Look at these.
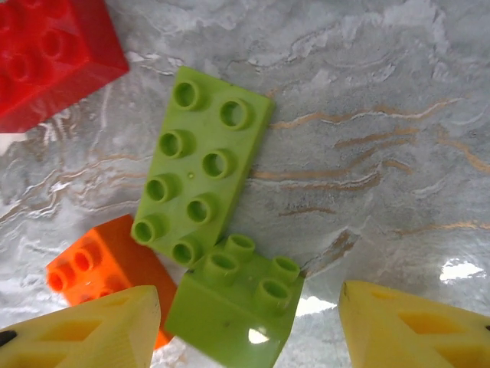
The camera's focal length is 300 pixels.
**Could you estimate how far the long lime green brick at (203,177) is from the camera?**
3.8 inches.

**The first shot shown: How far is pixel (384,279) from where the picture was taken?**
3.7 inches.

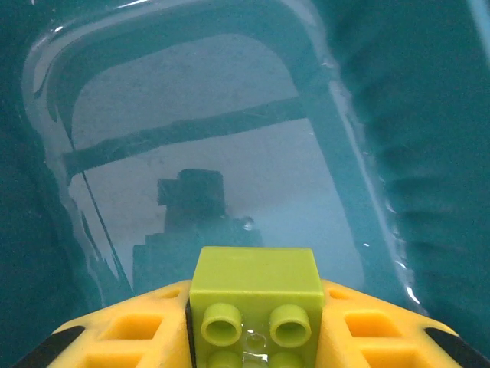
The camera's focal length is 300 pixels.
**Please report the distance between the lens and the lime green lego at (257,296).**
2.7 inches.

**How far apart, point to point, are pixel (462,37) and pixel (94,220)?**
5.8 inches.

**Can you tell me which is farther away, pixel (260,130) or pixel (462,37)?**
Pixel (260,130).

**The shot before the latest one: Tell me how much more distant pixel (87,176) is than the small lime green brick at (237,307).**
1.8 inches.

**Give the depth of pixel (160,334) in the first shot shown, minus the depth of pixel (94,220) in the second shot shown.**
-0.9 inches.

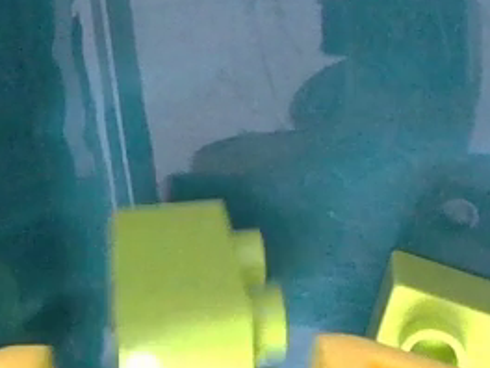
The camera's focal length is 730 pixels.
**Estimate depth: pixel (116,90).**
5.4 inches.

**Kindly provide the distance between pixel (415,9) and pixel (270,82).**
1.1 inches.

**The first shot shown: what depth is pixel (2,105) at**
4.2 inches.

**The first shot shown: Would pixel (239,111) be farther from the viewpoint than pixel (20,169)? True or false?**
False.

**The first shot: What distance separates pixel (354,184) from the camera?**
3.6 inches.

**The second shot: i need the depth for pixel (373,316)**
2.7 inches.

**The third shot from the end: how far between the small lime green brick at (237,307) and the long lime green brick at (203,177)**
1.6 inches.

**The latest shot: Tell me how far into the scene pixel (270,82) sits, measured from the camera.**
5.2 inches.

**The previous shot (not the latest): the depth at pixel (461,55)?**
3.7 inches.

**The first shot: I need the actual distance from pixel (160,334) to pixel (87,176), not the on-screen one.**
2.7 inches.

